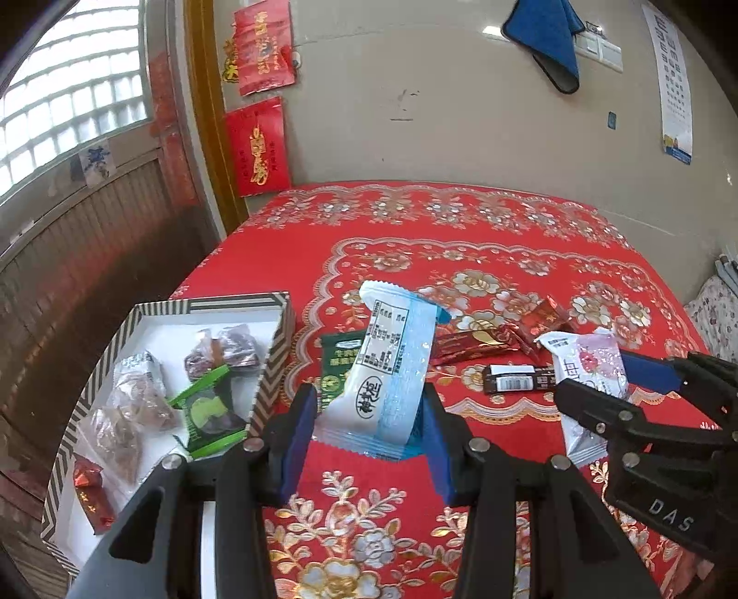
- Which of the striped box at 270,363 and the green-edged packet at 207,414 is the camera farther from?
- the striped box
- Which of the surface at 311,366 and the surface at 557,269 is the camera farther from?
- the surface at 557,269
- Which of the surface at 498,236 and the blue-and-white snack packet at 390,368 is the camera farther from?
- the surface at 498,236
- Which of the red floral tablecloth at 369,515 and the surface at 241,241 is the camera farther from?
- the surface at 241,241
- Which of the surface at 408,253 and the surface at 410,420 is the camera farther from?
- the surface at 408,253
